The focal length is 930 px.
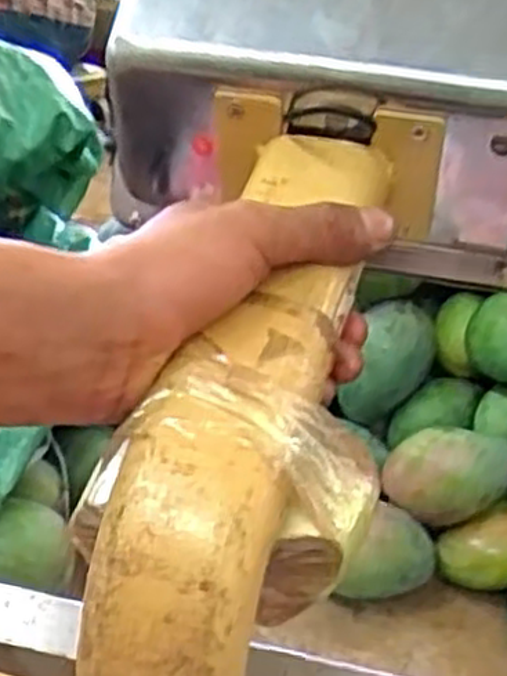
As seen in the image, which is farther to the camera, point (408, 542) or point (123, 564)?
point (408, 542)

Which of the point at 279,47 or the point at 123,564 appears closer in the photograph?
the point at 123,564

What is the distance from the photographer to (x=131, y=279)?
0.329m

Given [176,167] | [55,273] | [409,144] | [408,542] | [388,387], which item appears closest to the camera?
[55,273]

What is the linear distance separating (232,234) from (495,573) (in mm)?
681

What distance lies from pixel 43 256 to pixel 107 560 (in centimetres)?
10.6

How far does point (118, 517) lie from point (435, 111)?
0.720ft

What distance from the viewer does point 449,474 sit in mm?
928

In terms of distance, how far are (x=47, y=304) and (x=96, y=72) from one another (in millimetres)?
2212

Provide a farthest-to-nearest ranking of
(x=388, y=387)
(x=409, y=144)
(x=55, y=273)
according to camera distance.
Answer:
(x=388, y=387) > (x=409, y=144) > (x=55, y=273)

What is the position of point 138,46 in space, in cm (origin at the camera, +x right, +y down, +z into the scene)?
(-5.1, -12.6, 43.9)

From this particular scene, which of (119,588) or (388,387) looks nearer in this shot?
(119,588)

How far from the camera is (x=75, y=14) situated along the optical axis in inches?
91.38

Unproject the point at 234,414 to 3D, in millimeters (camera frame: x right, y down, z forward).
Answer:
(-7, 27, 323)

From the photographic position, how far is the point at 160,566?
11.61 inches

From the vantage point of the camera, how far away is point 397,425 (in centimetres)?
105.8

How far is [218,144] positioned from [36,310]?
0.166 m

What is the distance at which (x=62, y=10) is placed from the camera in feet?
7.470

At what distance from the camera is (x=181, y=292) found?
0.335 meters

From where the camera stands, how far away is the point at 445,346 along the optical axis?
112.4cm

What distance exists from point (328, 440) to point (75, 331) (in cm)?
9.5

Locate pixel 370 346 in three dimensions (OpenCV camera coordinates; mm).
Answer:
(130, 12, 1063)

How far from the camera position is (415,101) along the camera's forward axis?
411 millimetres
